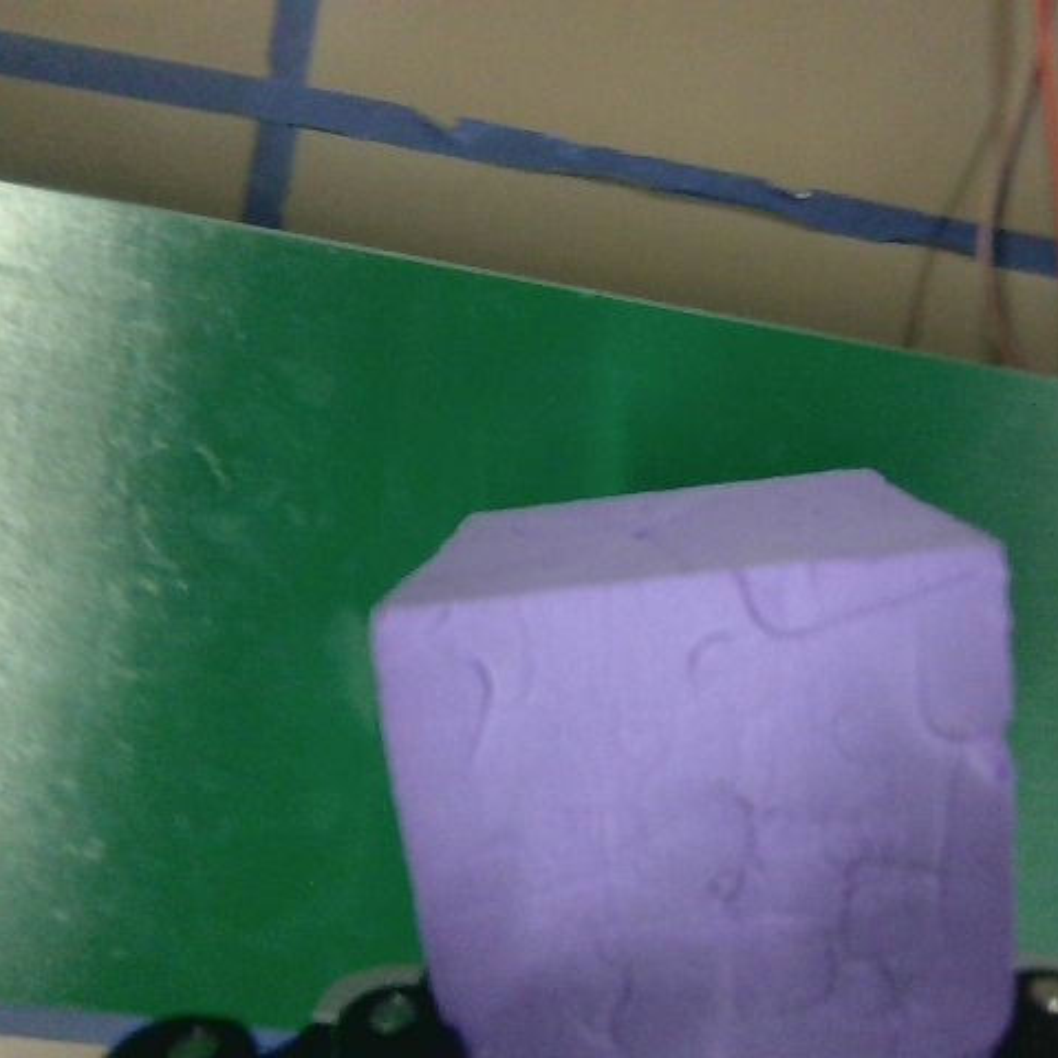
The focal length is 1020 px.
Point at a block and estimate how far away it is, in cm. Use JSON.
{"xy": [713, 761], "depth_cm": 10.1}
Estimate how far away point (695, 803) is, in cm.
10.2
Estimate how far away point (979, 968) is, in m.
0.103
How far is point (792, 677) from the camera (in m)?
0.100
